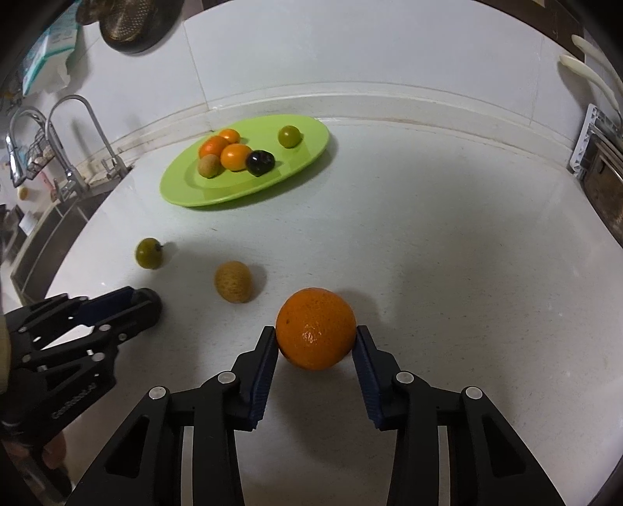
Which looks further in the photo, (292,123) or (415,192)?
(292,123)

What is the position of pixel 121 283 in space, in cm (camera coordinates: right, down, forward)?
(-19.3, 1.5, 18.2)

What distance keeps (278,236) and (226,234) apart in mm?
49

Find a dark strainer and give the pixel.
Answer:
(129, 23)

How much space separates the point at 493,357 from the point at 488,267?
7.1cm

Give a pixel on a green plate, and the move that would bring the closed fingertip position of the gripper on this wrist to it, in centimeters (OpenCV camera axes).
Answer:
(304, 155), offset (-1.2, -15.4, 10.3)

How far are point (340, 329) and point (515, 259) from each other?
171 millimetres

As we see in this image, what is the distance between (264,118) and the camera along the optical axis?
318mm

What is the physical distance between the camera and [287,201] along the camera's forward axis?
214 mm

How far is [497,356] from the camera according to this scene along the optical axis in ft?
0.370

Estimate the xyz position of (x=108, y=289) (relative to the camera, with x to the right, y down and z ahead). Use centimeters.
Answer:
(-21.4, 2.3, 17.9)

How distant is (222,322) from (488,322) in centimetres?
17.9

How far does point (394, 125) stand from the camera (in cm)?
30.3

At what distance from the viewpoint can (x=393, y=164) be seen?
0.237m

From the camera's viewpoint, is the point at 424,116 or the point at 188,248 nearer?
the point at 188,248

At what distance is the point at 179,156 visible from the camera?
284 millimetres

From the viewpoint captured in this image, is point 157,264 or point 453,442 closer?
point 453,442

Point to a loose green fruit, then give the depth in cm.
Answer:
(148,253), 17.2 cm

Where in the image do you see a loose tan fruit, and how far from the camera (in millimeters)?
(233,281), 144 millimeters

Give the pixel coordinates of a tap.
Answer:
(60, 150)

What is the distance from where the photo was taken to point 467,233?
17.2cm

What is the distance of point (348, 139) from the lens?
0.924 feet
